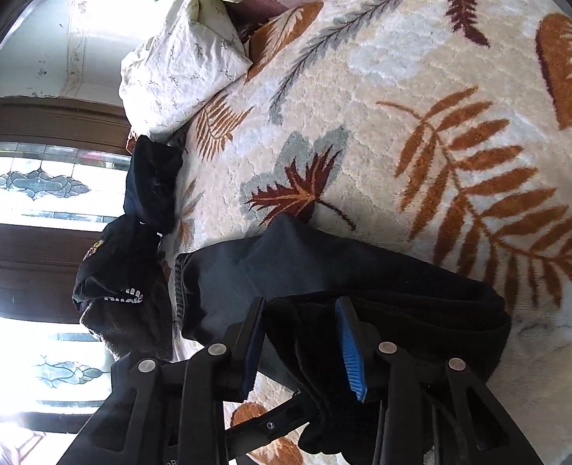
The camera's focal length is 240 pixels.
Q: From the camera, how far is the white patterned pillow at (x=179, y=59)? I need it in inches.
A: That's 11.9 in.
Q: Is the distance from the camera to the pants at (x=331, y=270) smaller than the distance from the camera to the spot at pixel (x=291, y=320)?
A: No
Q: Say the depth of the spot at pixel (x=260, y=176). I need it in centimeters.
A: Maybe 26.9 cm.
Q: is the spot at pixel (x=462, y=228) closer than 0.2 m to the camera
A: Yes
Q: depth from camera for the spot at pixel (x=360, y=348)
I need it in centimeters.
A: Somewhere near 7.9 cm.
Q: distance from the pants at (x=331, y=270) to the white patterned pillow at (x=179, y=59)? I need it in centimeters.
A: Roughly 41.5 cm.
